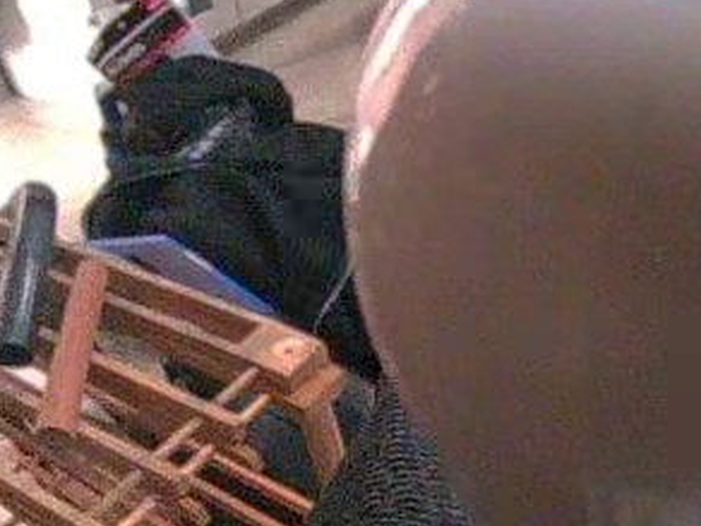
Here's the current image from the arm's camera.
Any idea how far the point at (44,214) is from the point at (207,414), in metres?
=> 0.261 metres
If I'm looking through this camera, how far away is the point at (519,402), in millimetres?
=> 62 millimetres
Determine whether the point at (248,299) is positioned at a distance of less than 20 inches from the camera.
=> nope
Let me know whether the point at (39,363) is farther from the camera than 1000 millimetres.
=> nope
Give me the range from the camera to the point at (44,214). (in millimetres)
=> 741 millimetres
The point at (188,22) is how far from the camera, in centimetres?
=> 131.3 centimetres
